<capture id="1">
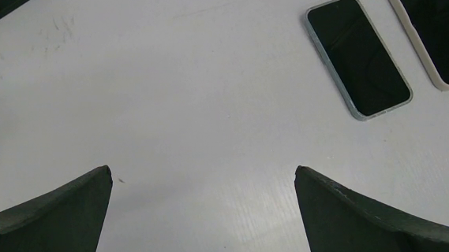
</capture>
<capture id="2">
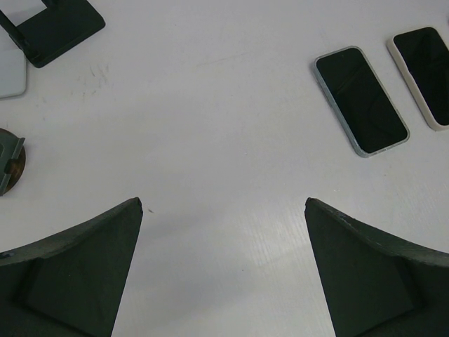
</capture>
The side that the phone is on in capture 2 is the right.
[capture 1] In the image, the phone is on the right.
